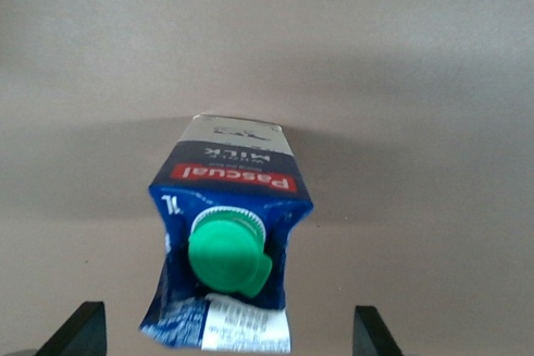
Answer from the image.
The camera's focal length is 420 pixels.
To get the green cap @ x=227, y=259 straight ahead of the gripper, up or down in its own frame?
up
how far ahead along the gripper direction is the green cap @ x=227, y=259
about 6 mm
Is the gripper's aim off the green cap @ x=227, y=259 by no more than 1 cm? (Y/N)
N
